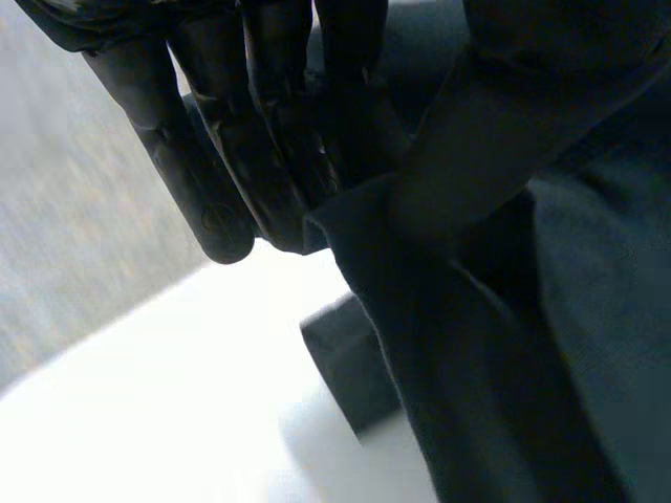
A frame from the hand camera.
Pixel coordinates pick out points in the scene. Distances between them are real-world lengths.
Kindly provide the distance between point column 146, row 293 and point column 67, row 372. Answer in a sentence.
It's about 15 cm.

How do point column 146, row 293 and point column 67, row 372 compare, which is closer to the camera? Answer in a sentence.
The closer one is point column 67, row 372.

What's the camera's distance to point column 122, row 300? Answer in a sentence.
It's about 64 cm away.

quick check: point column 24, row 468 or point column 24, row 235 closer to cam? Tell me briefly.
Looks like point column 24, row 468.

